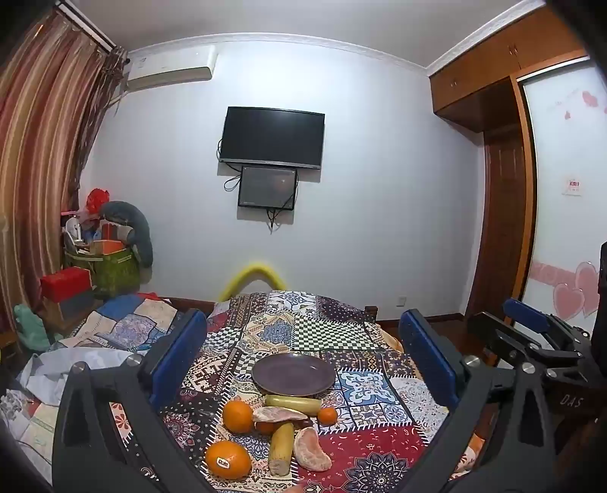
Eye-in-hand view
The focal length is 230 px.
less depth (point (167, 164) vs the empty purple plate at (294, 373)): The empty purple plate at (294, 373).
depth margin point (349, 200) over point (150, 320): 0.85 m.
range to point (217, 430): 0.28 m.
closer to camera (point (195, 244) vs point (423, 276)): Point (195, 244).
depth to point (132, 157): 1.44 m.
3D distance between point (132, 157) and the empty purple plate at (294, 373): 1.98 m.
